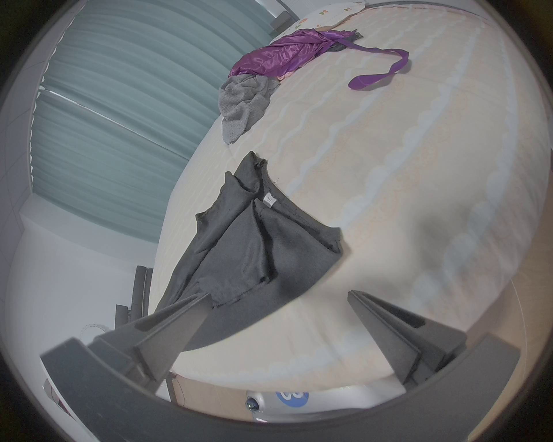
What's the depth to the spot at pixel (226, 90)?
Answer: 311mm
Tell me the distance between the spot at pixel (226, 90) and the spot at pixel (222, 290).
Answer: 467mm
What distance is the spot at pixel (337, 163) from the camera at?
Answer: 136mm
Camera-to-spot at pixel (236, 105) range?
Answer: 302mm
How far apart are the spot at pixel (236, 105) and the spot at pixel (397, 176) in real space, point to point?
Answer: 375mm
What's the distance between the spot at pixel (362, 115) and the spot at pixel (337, 163)?
Answer: 69mm
In terms of depth, which comes first from the camera: the spot at pixel (222, 290) or the spot at pixel (397, 176)?
Answer: The spot at pixel (397, 176)
Depth check: which is nearer the camera, the spot at pixel (362, 115) or the spot at pixel (265, 146)?
Answer: The spot at pixel (362, 115)
